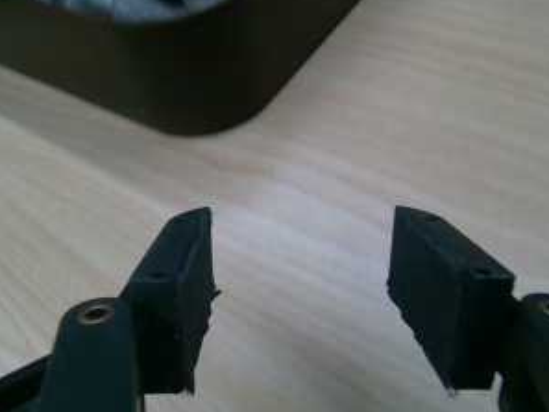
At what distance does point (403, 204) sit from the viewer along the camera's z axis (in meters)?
0.17

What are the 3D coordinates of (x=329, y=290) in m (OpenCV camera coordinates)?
(0.021, 0.032, 0.150)

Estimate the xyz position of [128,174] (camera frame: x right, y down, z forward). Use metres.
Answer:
(-0.072, -0.015, 0.196)

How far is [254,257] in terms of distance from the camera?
6.36 inches

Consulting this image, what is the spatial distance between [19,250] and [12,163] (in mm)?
60

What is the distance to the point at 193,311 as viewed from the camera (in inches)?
3.03

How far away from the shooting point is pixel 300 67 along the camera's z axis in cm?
22.8

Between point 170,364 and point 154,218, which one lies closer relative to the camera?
point 170,364

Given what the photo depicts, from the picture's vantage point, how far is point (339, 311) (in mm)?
145

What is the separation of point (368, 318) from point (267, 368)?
40 mm

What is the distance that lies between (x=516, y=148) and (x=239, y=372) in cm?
15.1

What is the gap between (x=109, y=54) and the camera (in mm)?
176

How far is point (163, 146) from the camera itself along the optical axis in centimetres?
20.4

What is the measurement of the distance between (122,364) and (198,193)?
0.436 feet

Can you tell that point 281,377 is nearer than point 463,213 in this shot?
Yes

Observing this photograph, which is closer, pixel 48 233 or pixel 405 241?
pixel 405 241

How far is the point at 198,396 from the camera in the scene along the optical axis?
0.438ft

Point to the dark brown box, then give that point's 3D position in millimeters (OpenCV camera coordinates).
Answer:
(183, 82), at (-40, -54, 176)
